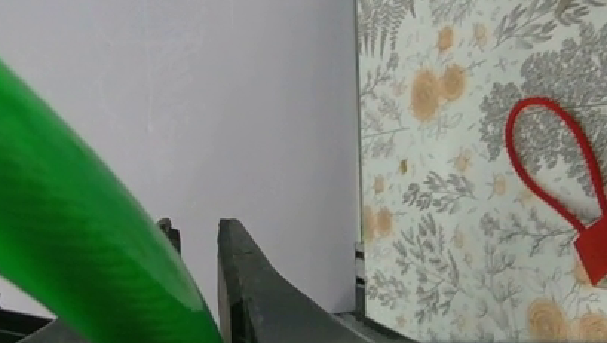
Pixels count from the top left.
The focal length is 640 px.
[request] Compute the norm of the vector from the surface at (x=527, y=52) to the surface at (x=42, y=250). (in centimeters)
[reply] 46.1 centimeters
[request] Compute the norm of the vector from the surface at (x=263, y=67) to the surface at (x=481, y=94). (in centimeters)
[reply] 30.5 centimeters
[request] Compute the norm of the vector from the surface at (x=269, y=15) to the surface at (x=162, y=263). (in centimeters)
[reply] 71.3 centimeters
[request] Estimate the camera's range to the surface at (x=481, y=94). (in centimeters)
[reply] 52.2 centimeters
